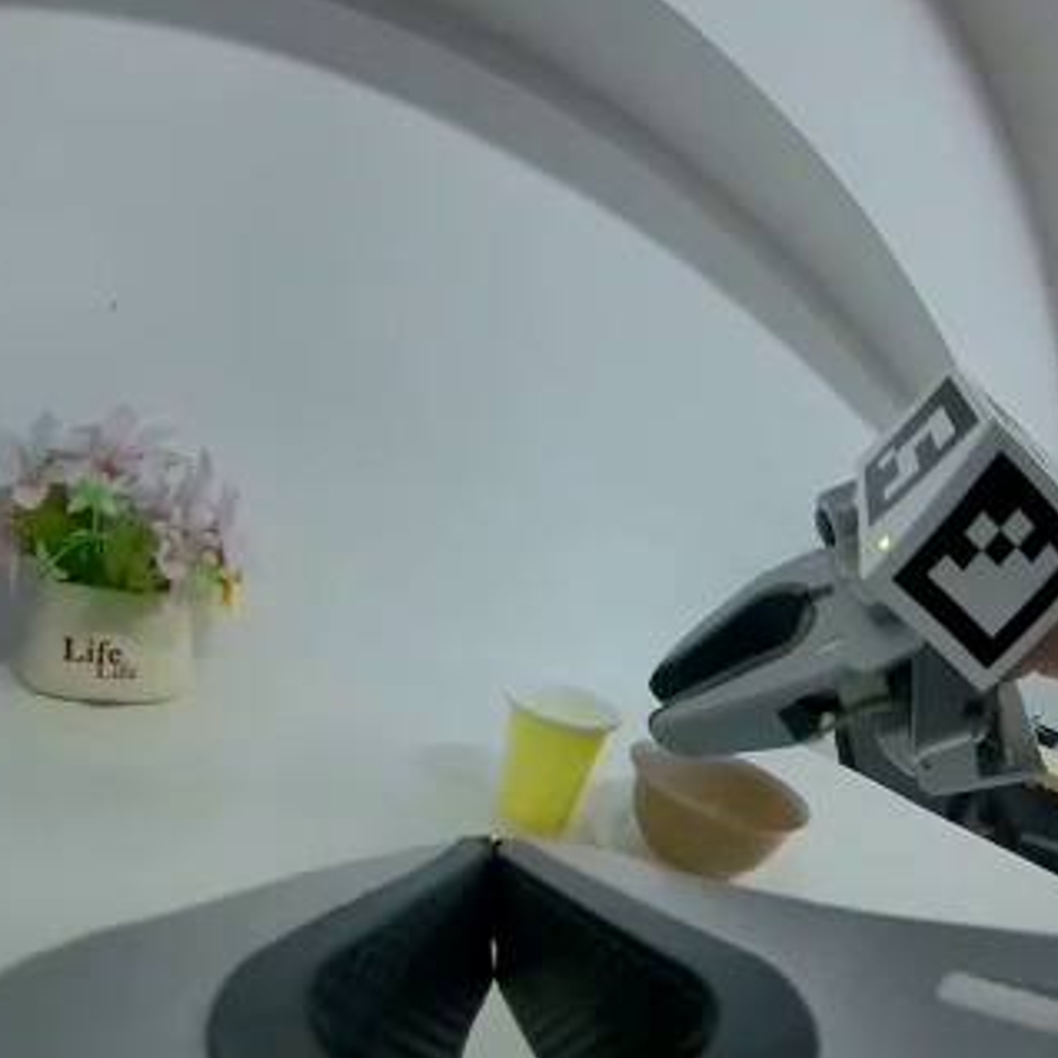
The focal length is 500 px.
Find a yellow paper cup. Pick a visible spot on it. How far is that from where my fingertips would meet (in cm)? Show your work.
Where the fingertips would meet: pixel (524, 830), depth ≈ 11.0 cm
Yellow paper cup: pixel (560, 733), depth ≈ 28.0 cm
Ahead = object depth - fingertip depth = 28.0 - 11.0 = 17.0 cm
Right of the fingertips ≈ 3.3 cm
Down from the fingertips ≈ 2.3 cm
Straight-line distance = √(ahead² + right² + down²) = √(17.0² + 3.3² + 2.3²) = 17.5 cm
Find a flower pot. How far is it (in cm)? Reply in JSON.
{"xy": [94, 643], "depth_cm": 28.2}
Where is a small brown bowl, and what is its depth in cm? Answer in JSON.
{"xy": [706, 816], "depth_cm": 25.2}
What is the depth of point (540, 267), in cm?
49.0
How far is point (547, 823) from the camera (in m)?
0.30
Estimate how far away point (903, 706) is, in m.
0.16
